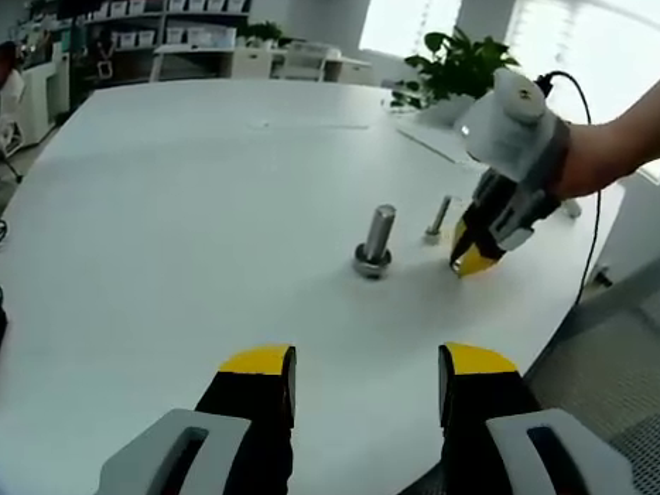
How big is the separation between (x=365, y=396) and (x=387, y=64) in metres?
4.275

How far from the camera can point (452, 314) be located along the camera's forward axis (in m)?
0.255

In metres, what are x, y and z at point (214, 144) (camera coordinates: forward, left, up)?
(0.457, 0.200, 0.166)

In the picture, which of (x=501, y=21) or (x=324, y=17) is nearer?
(x=501, y=21)

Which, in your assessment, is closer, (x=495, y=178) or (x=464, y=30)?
(x=495, y=178)

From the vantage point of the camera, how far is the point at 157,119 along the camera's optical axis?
1.707 ft

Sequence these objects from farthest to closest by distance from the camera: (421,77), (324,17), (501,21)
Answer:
(324,17), (501,21), (421,77)

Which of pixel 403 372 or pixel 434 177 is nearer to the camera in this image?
pixel 403 372

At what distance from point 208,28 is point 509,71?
5490 millimetres

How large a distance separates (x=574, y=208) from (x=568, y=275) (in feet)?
0.892

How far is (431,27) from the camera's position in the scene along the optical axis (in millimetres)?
2739

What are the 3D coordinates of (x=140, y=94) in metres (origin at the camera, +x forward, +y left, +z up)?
(0.677, 0.587, 0.431)

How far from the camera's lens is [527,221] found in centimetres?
20.7

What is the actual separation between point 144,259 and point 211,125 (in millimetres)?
383

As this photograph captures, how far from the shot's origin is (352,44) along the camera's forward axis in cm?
400.1

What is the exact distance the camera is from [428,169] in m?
0.534

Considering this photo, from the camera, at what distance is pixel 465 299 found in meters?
0.273

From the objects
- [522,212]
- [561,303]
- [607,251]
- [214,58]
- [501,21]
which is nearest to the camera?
[522,212]

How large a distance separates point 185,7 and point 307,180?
5.376 metres

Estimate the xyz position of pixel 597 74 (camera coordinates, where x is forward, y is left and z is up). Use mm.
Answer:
(1358, -2137, 1350)

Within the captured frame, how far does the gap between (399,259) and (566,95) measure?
8.595ft

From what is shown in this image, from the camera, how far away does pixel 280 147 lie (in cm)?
48.5

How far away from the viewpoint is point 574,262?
360mm
